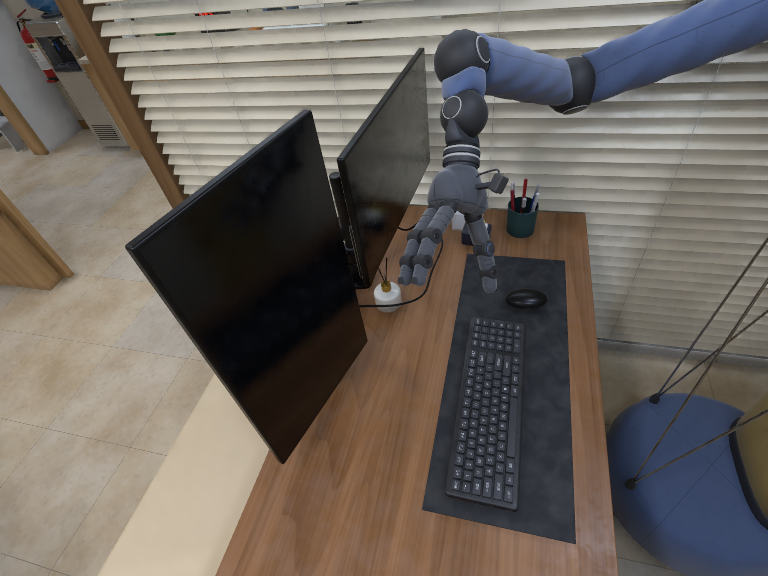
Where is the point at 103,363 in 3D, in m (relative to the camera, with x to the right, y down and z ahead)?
(-1.369, 0.368, 2.158)

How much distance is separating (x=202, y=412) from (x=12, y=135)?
4200 millimetres

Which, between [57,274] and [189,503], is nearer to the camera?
[189,503]

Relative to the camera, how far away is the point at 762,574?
117.7 centimetres

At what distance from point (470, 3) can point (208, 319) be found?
0.976 meters

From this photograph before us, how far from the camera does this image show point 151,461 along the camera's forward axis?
1770 millimetres

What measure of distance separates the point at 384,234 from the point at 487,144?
0.488 m

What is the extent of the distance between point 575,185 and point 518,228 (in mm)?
224

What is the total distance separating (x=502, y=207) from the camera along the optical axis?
4.715 ft

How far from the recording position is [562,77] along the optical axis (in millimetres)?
886

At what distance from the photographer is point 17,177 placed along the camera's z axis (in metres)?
3.683

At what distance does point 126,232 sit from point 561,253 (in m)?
2.777

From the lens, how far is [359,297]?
1233 mm

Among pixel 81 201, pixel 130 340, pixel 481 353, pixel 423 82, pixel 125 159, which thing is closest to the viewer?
pixel 481 353

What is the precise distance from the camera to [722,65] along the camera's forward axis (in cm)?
104.0

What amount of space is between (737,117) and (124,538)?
1.878m

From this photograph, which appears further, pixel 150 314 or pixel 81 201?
pixel 81 201

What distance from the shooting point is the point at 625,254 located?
145.9 cm

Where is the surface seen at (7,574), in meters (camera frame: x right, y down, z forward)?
(-1.313, 0.999, 1.542)

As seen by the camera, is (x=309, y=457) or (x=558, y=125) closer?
(x=309, y=457)

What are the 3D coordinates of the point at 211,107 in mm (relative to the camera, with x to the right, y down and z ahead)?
(-571, -598, 1465)

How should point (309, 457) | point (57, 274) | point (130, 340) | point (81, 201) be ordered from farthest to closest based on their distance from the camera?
point (81, 201) > point (57, 274) > point (130, 340) > point (309, 457)

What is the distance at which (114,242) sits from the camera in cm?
285.9
